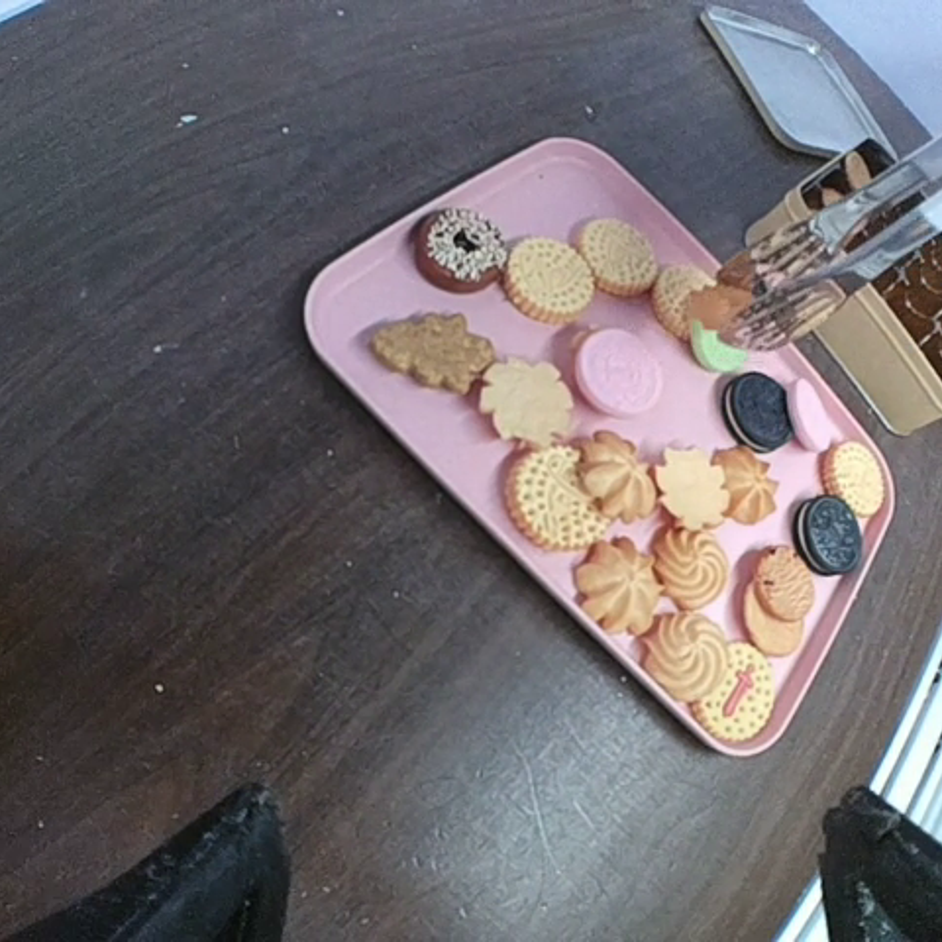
If a hook dragged the black cookie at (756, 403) horizontally until it reached the nearer side edge of the picture, would it move left or right?
Right.
To move the black cookie off the picture by the shortest route, should it be slid left or right?
Right.
